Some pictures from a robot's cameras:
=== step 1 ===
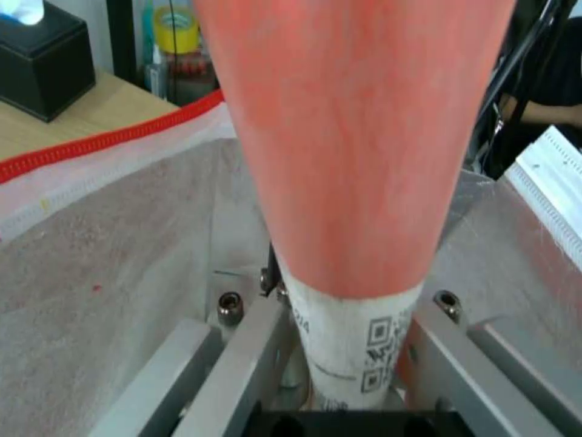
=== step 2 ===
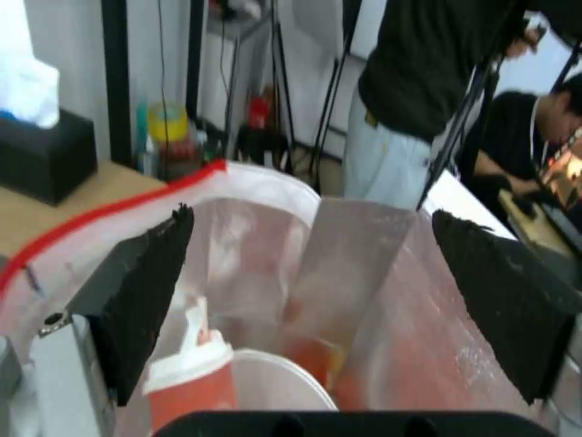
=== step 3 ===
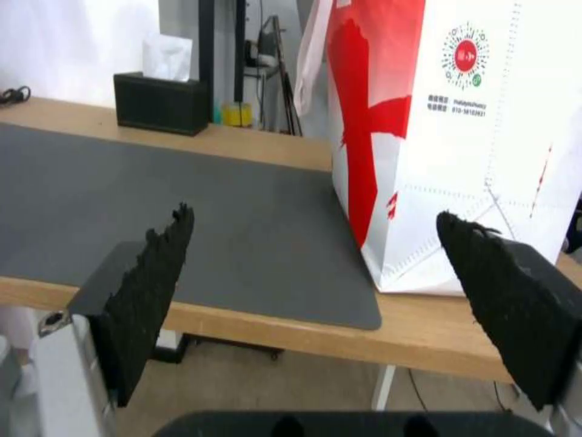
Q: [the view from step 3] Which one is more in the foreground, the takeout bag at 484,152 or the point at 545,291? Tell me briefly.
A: The point at 545,291, by the look of it.
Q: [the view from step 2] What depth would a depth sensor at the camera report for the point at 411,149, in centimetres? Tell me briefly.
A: I'd estimate 92.8 centimeters.
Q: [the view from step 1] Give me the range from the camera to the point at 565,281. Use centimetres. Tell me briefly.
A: The point at 565,281 sits about 17.9 centimeters away.
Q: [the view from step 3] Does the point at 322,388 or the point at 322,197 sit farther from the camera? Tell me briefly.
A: The point at 322,388, it's more distant.
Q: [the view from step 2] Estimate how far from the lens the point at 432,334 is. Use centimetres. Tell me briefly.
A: Approximately 28.6 centimeters.
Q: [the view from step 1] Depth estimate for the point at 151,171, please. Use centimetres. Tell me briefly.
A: The depth is 17.8 centimeters.
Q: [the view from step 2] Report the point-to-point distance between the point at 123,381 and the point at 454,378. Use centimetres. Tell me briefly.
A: Roughly 28.2 centimeters.
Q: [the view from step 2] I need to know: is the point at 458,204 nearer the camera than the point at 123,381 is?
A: No
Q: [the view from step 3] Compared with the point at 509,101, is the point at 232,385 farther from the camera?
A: Yes
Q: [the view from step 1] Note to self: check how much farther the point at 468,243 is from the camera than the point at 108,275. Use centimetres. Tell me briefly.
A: The point at 468,243 is farther by 3.4 centimeters.
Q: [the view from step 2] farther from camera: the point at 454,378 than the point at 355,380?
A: No
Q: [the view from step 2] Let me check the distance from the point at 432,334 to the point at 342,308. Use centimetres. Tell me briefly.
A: About 10.1 centimeters.
